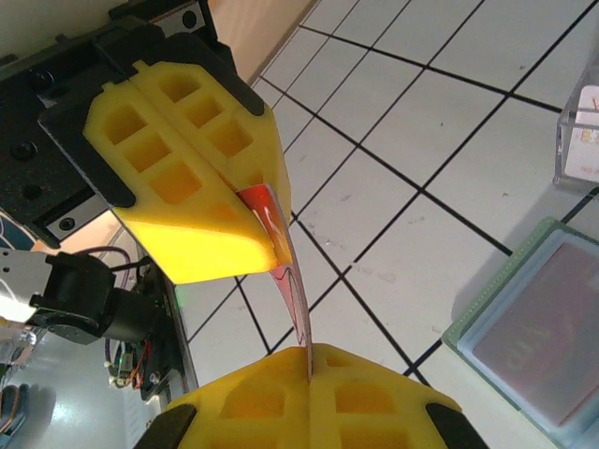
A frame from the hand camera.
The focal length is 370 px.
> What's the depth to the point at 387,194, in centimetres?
33.0 centimetres
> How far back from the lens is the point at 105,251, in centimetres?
72.3 centimetres
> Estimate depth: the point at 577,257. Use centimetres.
20.6 centimetres
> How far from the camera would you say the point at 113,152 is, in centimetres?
9.4 centimetres
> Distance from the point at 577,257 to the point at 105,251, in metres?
0.747 metres
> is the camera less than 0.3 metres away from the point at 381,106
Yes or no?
No
